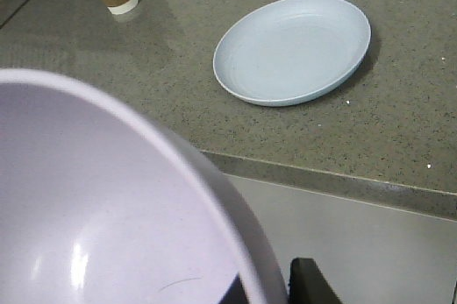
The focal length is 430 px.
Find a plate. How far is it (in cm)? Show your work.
Position in the image: (291, 50)
Opposite edges: (216, 76), (369, 25)
Apparent size = sqrt((369 - 216)^2 + (76 - 25)^2) = 161 px
True size ≈ 22.3 cm
Distance from the camera = focal length * true size / apparent size = 430 * 22.3 / 161 = 59.6 cm
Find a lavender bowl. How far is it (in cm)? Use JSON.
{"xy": [106, 250], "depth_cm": 14.7}
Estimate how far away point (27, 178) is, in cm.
14.1
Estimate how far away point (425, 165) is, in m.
0.47
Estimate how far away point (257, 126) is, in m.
0.57
